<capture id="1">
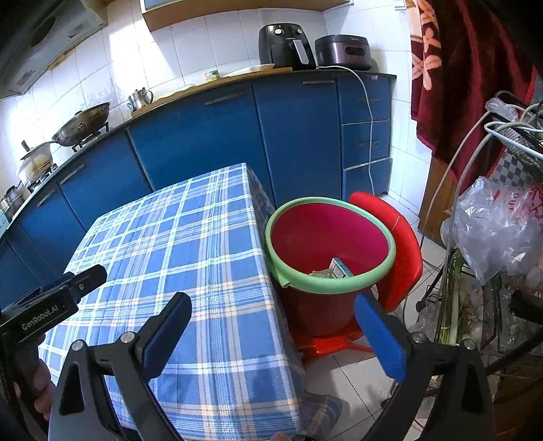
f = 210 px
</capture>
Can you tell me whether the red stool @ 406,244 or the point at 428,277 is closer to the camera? red stool @ 406,244
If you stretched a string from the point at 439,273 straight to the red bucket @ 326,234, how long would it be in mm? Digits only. 444
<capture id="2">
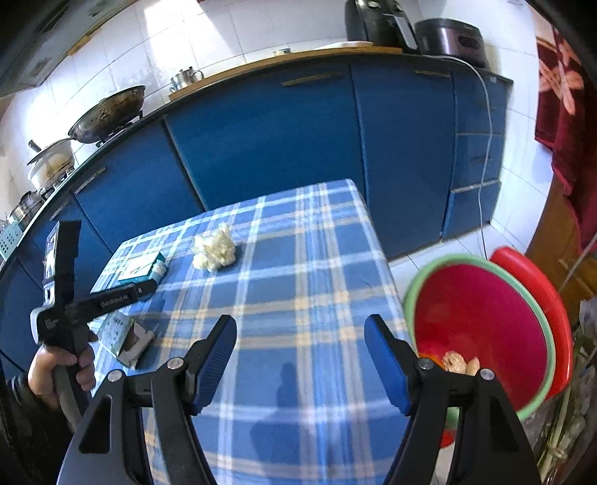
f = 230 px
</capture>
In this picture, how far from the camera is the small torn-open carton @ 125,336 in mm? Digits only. 198
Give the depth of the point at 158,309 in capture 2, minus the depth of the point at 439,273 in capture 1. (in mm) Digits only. -263
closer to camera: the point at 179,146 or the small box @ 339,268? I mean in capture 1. small box @ 339,268
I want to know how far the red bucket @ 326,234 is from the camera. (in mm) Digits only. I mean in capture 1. 503
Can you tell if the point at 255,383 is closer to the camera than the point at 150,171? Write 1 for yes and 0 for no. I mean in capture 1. 1
